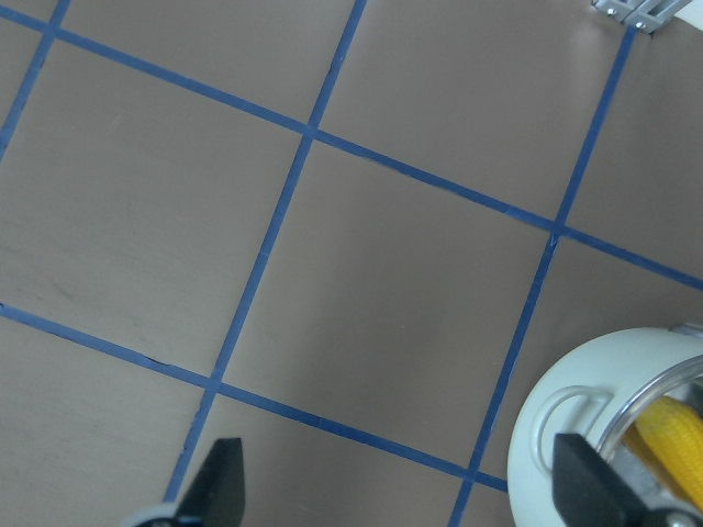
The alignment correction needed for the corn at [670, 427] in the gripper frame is 0.226 meters to the right and 0.088 meters down.
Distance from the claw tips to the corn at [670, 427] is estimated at 0.323 meters.
